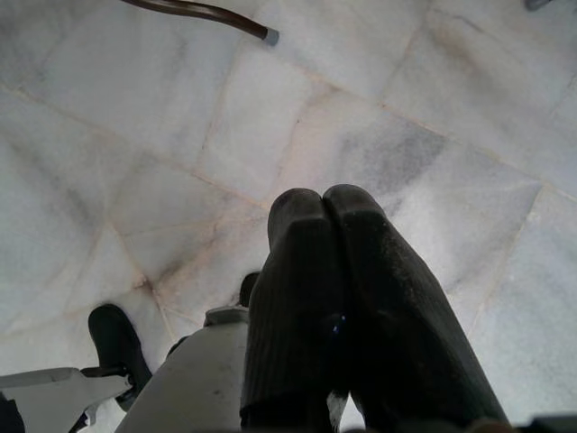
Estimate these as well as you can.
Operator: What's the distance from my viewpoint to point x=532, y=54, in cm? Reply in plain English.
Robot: The distance between the lens and point x=532, y=54 is 63.0 centimetres.
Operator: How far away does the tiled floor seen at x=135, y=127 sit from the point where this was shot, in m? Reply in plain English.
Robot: Measured from the camera, the tiled floor seen at x=135, y=127 is 0.654 metres away.
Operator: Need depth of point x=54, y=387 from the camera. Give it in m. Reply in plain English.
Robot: The z-distance from the camera to point x=54, y=387 is 0.400 metres.
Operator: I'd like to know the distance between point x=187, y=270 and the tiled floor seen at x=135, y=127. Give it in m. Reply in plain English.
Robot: Between point x=187, y=270 and the tiled floor seen at x=135, y=127, the distance is 0.271 metres.
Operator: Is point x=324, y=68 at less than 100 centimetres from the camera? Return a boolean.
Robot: True
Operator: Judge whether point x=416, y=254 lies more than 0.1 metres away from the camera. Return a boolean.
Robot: False
